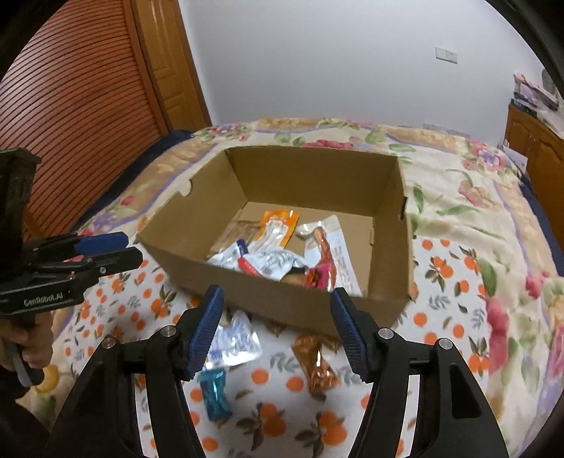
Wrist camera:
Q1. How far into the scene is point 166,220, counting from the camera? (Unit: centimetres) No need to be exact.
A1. ~28 cm

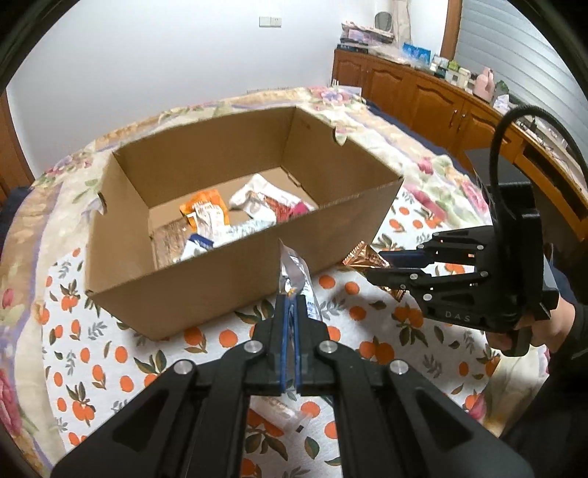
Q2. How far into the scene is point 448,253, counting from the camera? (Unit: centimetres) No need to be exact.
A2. ~18 cm

